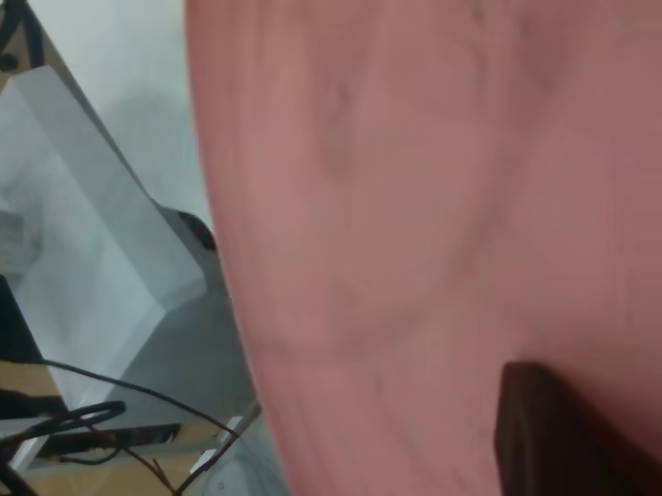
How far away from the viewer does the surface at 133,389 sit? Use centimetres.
Roughly 103.8 centimeters
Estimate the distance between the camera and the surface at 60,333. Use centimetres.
Roughly 112.5 centimeters
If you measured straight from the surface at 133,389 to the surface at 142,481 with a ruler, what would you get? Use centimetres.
Roughly 40.2 centimeters
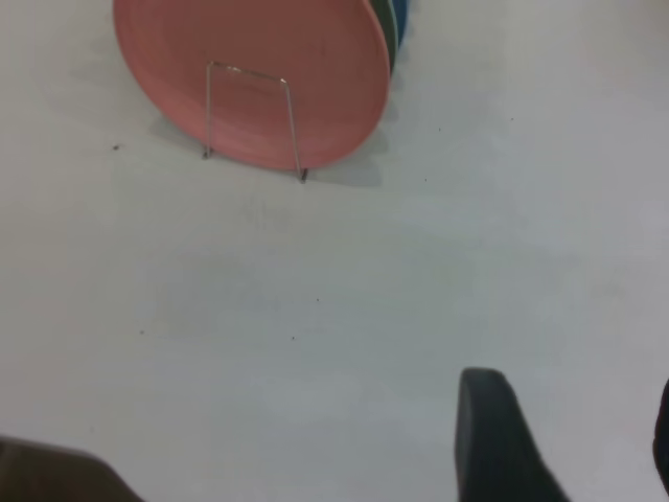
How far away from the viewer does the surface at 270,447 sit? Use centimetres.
Roughly 41.3 centimeters
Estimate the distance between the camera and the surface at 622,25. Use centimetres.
Roughly 65.3 centimeters
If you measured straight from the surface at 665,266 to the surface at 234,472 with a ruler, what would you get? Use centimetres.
Roughly 36.1 centimeters
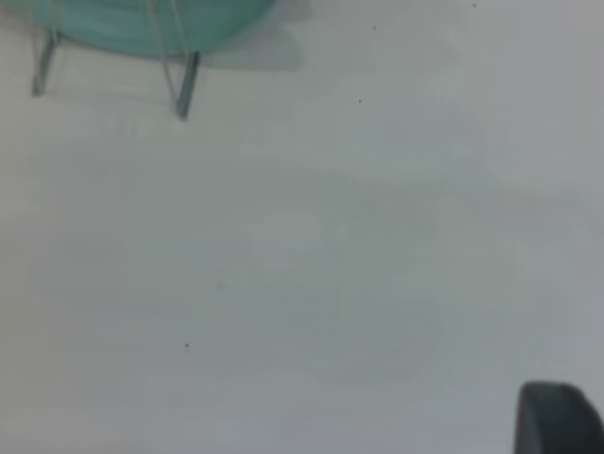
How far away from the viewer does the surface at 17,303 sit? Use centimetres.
Roughly 45.5 centimeters
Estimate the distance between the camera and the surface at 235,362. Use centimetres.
Roughly 44.5 centimeters
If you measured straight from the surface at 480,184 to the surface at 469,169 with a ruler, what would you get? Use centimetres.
Roughly 1.1 centimeters
